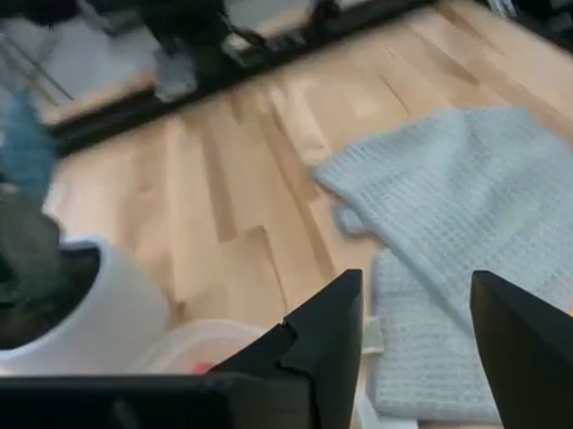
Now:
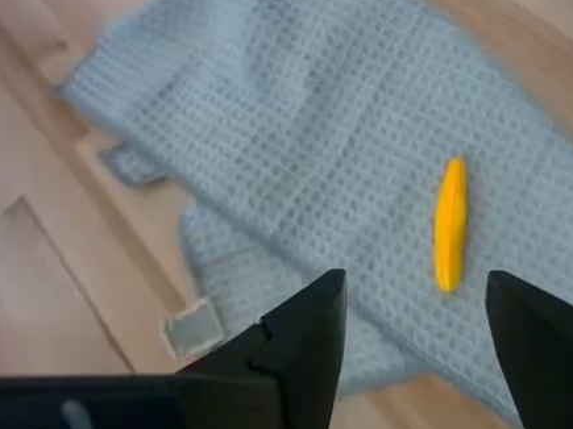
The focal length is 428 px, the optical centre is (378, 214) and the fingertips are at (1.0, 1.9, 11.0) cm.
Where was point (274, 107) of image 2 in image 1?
[462, 206]
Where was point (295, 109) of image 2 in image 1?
[477, 210]
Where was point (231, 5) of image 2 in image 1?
[445, 142]
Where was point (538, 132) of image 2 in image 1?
out of view
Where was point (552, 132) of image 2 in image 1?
out of view
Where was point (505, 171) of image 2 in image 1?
out of view
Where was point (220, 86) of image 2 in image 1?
[426, 186]
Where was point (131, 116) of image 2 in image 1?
[358, 191]
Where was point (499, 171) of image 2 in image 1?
out of view
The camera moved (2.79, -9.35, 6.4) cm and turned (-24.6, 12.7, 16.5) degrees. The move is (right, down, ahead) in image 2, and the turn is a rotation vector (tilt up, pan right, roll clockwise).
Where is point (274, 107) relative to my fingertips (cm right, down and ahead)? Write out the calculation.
Same point in image 1: (462, 206)
Lens distortion: small
With the camera's turn undone = (462, 206) rotated by (24.6, -12.7, -16.5) degrees = (335, -1)
Shift in y = -1 − 107 = -108 px
Pixels from centre = -1 − 214 = -215 px
Depth = (focal length × move down − pixels from centre × move ahead) / shift = (428 × (-9.35) − (-215) × 6.4) / (-108) = (-4001.8 − (-1376)) / (-108) = -2625.8 / (-108) = 24.3 cm
Right of the camera = (x − centre x) × depth / focal length = (274 − 378) × 24.3 / 428 = -5.9 cm
Down from the camera = (y − centre y) × depth / focal length = (107 − 214) × 24.3 / 428 = -6.1 cm
From the fingertips = (right, down, depth) − fingertips = (-5.9, -6.1, 24.3) − (1.0, 1.9, 11.0) = (-6.9, -8.0, 13.3) cm
Between the fingers? no
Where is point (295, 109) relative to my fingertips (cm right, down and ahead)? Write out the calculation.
Same point in image 1: (477, 210)
Lens distortion: small
With the camera's turn undone = (477, 210) rotated by (24.6, -12.7, -16.5) degrees = (352, 0)
Shift in y = 0 − 109 = -109 px
Pixels from centre = 0 − 214 = -214 px
Depth = (focal length × move down − pixels from centre × move ahead) / shift = (428 × (-9.35) − (-214) × 6.4) / (-109) = (-4001.8 − (-1369.6)) / (-109) = -2632.2 / (-109) = 24.1 cm
Right of the camera = (x − centre x) × depth / focal length = (295 − 378) × 24.1 / 428 = -4.7 cm
Down from the camera = (y − centre y) × depth / focal length = (109 − 214) × 24.1 / 428 = -5.9 cm
From the fingertips = (right, down, depth) − fingertips = (-4.7, -5.9, 24.1) − (1.0, 1.9, 11.0) = (-5.7, -7.8, 13.1) cm
Between the fingers? no
